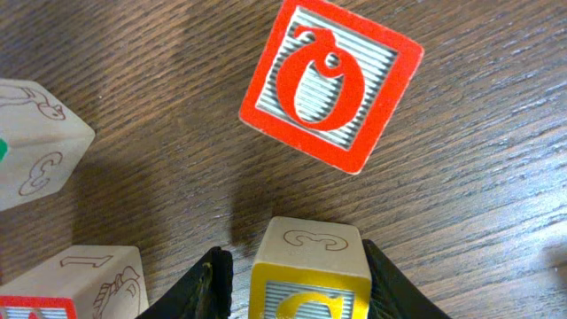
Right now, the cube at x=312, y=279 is 27 millimetres from the gripper tips.
